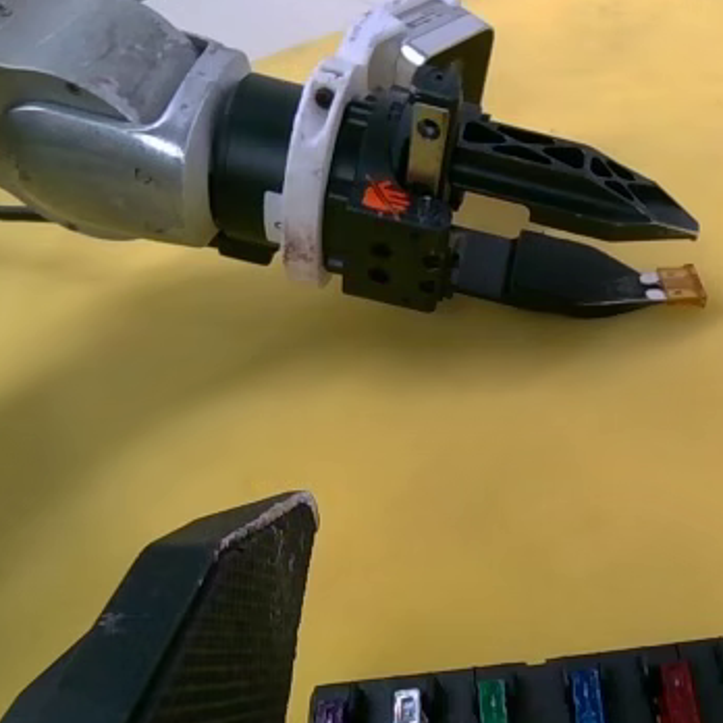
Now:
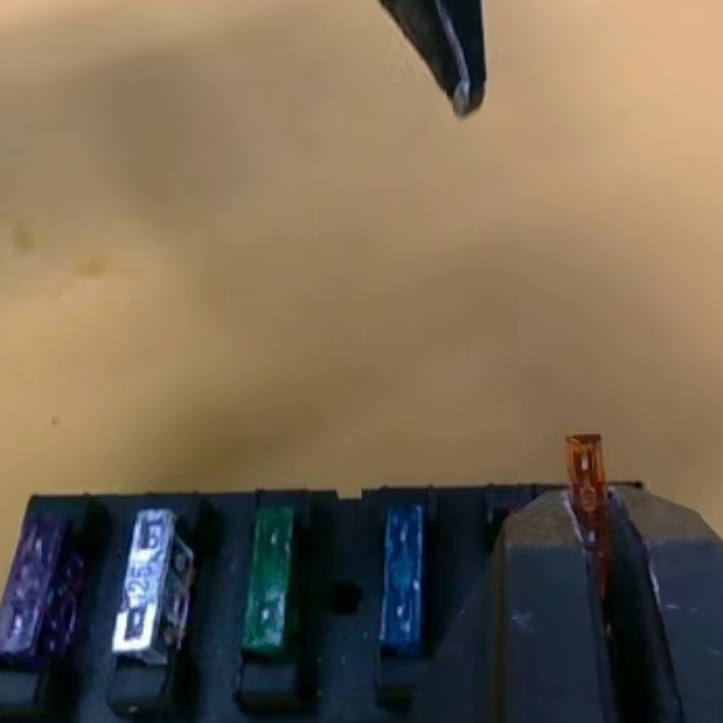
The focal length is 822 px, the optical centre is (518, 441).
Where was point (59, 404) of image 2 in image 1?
[323, 644]
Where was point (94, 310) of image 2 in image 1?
[335, 563]
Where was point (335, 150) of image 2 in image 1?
[496, 404]
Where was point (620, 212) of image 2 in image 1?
out of view
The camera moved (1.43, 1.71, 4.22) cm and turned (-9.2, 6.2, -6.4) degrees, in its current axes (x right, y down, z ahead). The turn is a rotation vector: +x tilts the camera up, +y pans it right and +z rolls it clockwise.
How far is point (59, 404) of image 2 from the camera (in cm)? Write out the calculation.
Match in image 1: (323, 644)
Lens distortion: small
Without the rotation = (323, 644) rotated by (9.2, -6.2, 6.4) degrees = (218, 485)
Parallax in x = 218 - 59 = 159 px
Pixels from centre = 218 - 518 = -300 px
Depth = (focal length · move right - pixels from centre · move ahead) / parallax = (822 · 1.43 - (-300) · 4.22) / 159 = (1175.46 - (-1266)) / 159 = 2441.46 / 159 = 15.4 cm
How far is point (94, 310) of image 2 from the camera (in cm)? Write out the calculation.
Match in image 1: (335, 563)
Lens distortion: small
Without the rotation = (335, 563) rotated by (9.2, -6.2, 6.4) degrees = (236, 405)
Parallax in x = 236 - 94 = 142 px
Pixels from centre = 236 - 518 = -282 px
Depth = (focal length · move right - pixels from centre · move ahead) / parallax = (822 · 1.43 - (-282) · 4.22) / 142 = (1175.46 - (-1190.04)) / 142 = 2365.5 / 142 = 16.7 cm
